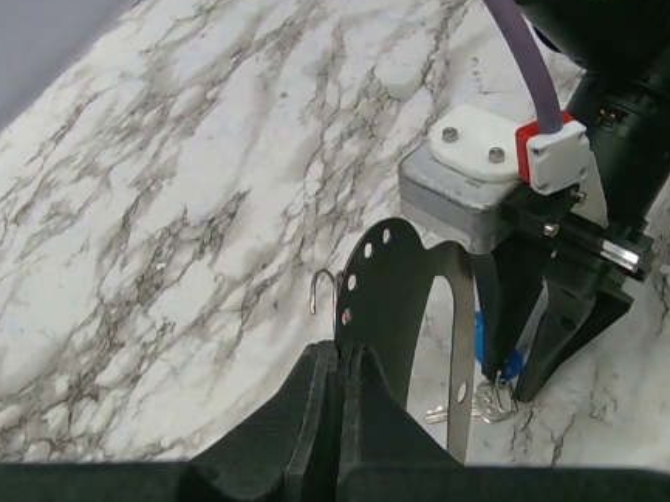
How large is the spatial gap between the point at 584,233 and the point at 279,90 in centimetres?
37.4

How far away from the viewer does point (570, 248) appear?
0.238m

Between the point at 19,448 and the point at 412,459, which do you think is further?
the point at 19,448

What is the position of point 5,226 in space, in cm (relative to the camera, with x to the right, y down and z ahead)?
(-30.1, -2.1, 57.1)

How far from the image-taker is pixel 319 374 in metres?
0.117

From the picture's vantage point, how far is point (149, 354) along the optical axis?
0.439m

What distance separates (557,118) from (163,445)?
321mm

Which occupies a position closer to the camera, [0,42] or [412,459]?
[412,459]

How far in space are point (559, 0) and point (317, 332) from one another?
255mm

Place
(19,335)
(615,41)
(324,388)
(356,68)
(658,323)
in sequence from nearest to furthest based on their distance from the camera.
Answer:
1. (324,388)
2. (615,41)
3. (658,323)
4. (19,335)
5. (356,68)

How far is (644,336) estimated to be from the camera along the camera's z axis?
13.11 inches

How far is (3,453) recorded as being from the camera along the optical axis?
43.3cm

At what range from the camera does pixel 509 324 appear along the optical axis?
312mm

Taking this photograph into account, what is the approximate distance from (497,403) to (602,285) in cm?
12.6

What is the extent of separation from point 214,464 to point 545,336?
0.797 ft

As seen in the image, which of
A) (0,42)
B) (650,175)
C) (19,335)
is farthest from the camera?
(0,42)

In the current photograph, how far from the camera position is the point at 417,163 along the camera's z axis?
8.37 inches

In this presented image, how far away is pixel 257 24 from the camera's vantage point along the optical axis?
0.618m

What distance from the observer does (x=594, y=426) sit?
316 mm

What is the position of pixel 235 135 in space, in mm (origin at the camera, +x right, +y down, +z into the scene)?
(-85, -99, 536)

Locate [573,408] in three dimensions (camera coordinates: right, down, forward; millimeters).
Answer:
(132, 87, 325)

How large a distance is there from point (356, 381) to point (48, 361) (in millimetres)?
421

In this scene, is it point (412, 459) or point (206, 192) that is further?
point (206, 192)
